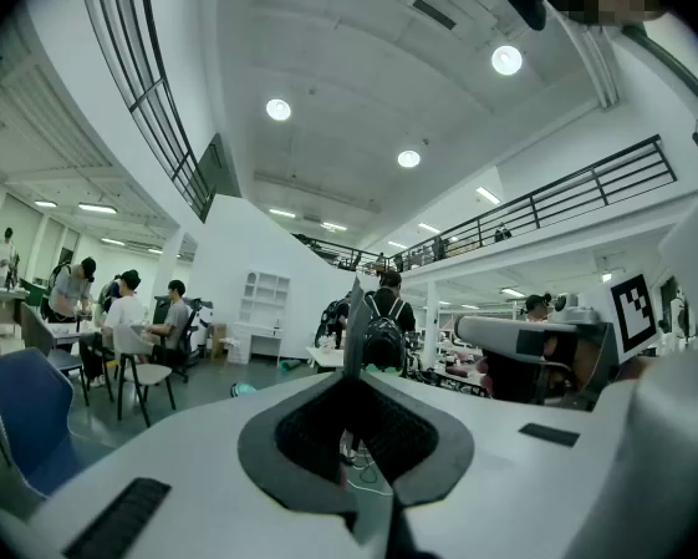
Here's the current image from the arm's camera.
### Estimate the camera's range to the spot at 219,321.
approximately 381.1 centimetres

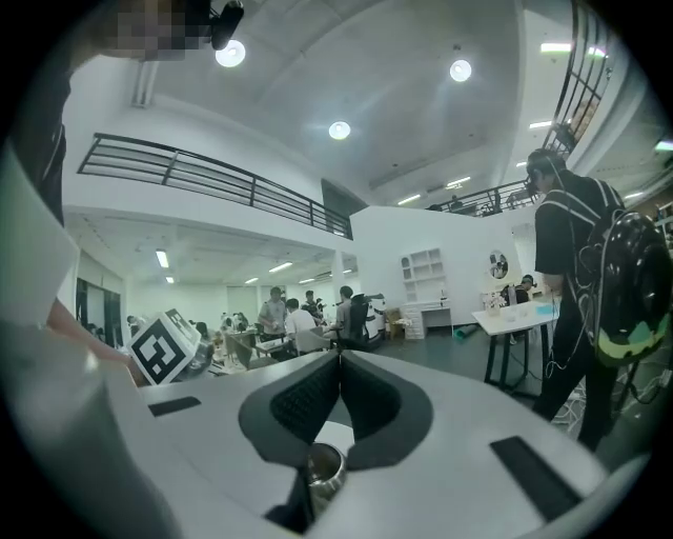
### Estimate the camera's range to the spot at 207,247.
approximately 321.2 centimetres

